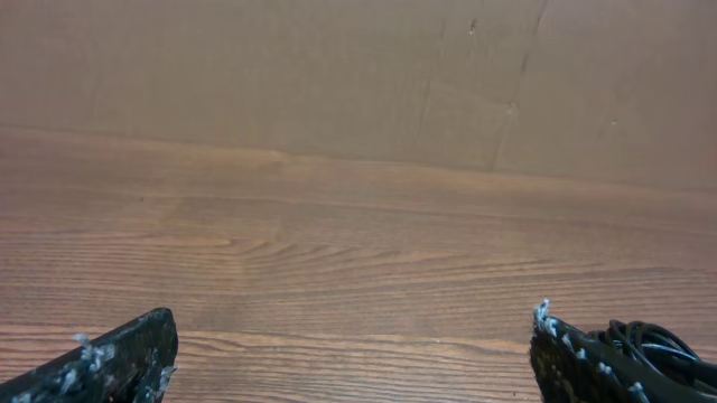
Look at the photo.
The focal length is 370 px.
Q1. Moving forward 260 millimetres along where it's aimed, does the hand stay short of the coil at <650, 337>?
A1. no

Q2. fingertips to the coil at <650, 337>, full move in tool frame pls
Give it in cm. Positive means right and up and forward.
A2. (+24.7, -16.5, +15.3)

